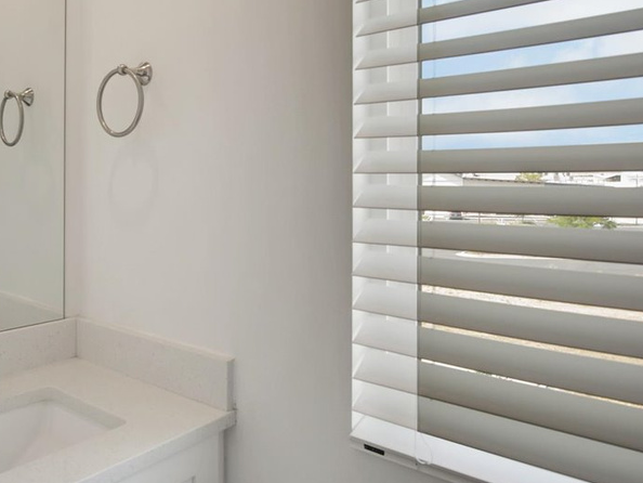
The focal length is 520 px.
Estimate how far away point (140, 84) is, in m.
1.310
